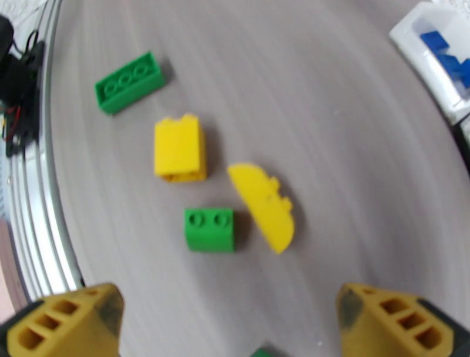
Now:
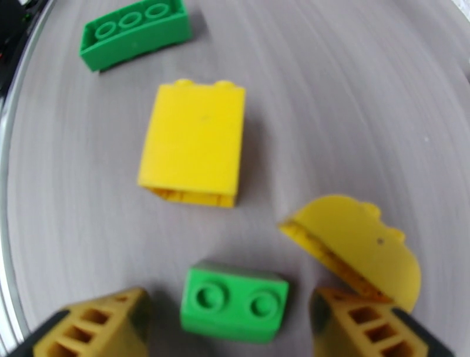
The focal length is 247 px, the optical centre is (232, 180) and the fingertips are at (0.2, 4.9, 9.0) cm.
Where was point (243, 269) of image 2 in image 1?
[215, 209]
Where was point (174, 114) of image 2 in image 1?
[165, 139]
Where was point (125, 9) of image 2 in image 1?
[119, 70]
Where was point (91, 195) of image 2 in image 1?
[127, 189]
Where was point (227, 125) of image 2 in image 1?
[191, 139]
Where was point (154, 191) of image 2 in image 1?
[163, 177]
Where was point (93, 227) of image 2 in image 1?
[131, 207]
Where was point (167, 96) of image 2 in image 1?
[160, 131]
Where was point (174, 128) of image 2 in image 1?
[166, 145]
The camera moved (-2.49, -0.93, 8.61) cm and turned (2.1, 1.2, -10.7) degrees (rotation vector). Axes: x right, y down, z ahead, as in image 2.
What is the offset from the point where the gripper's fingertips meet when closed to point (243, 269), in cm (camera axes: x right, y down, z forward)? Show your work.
Match in image 1: (215, 209)
Lens distortion: too large to triangulate
Depth ≈ 9.1 cm
Right of the camera = (x - centre x) * depth / focal length = (243 - 232) * 9.1 / 247 = 0.4 cm
Down from the camera = (y - centre y) * depth / focal length = (269 - 180) * 9.1 / 247 = 3.3 cm
Offset = (right, down, depth) - fingertips = (0.4, 3.3, 9.1) - (0.2, 4.9, 9.0) = (0.2, -1.6, 0.1) cm
Would the fingertips close on that exact spot? maybe
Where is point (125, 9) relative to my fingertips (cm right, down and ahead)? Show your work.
Match in image 1: (119, 70)
Lens distortion: too large to triangulate
Depth ≈ 10.6 cm
Right of the camera ≈ -6.4 cm
Down from the camera ≈ -10.2 cm
Offset = (right, down, depth) - fingertips = (-6.4, -10.2, 10.6) - (0.2, 4.9, 9.0) = (-6.6, -15.1, 1.6) cm
Would the fingertips close on that exact spot? no
